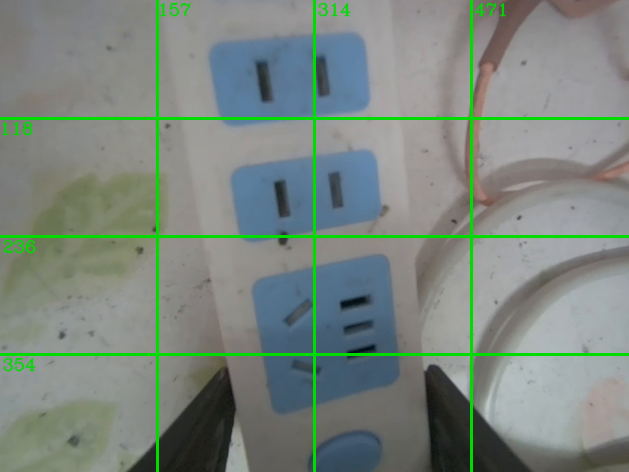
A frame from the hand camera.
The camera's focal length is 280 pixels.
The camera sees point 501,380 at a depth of 11.7 cm.
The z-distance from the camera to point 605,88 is 10.1 cm.
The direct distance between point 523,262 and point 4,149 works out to 17.4 cm.
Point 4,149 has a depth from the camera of 8.3 cm.
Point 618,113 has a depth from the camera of 10.4 cm.
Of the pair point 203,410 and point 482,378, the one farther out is point 482,378.
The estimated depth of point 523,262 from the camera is 10.9 cm.
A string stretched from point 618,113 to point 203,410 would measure 17.5 cm.
